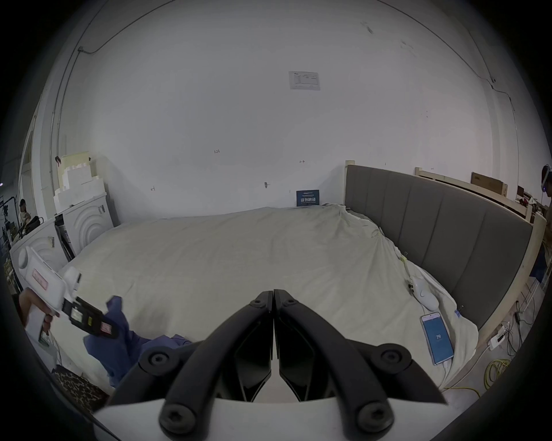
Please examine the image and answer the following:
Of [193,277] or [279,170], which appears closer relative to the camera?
[193,277]

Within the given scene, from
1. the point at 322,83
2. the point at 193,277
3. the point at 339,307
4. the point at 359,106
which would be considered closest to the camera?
the point at 339,307

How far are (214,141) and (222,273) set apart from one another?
0.957 meters

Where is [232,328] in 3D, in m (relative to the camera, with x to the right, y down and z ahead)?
(-0.020, 0.048, 0.061)

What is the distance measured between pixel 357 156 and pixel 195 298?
1.356 metres

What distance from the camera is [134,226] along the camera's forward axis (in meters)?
1.008

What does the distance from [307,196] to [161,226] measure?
111.2 cm

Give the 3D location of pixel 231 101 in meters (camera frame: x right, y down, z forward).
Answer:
(-0.326, -0.862, 0.942)

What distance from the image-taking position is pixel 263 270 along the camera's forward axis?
1.778ft

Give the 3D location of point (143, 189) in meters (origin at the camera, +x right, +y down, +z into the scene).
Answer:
(-1.187, -0.280, 1.127)

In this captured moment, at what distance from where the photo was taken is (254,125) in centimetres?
102.5

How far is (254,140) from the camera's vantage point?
106.5 centimetres

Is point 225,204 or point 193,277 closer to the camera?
point 193,277

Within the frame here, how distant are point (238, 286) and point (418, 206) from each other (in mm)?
674

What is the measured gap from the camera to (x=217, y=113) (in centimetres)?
97.1

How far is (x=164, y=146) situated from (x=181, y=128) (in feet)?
0.677

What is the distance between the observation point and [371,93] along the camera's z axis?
36.08 inches

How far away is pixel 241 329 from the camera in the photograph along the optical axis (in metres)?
0.062

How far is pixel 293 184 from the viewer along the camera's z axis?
1.192m

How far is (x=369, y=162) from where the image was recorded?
3.750ft

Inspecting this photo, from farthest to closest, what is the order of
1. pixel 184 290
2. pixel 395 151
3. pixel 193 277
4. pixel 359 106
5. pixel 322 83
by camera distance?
pixel 395 151 → pixel 359 106 → pixel 322 83 → pixel 193 277 → pixel 184 290

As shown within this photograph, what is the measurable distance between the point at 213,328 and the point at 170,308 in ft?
0.524
